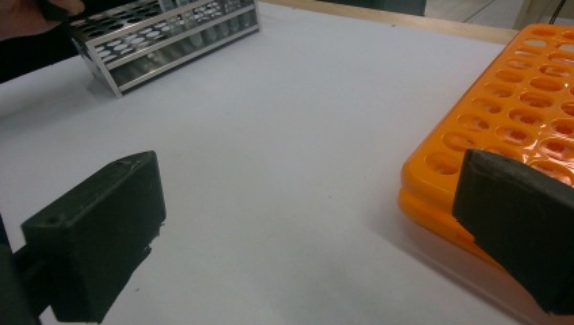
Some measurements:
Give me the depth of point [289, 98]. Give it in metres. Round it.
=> Roughly 0.32 metres
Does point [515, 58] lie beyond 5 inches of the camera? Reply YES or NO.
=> YES
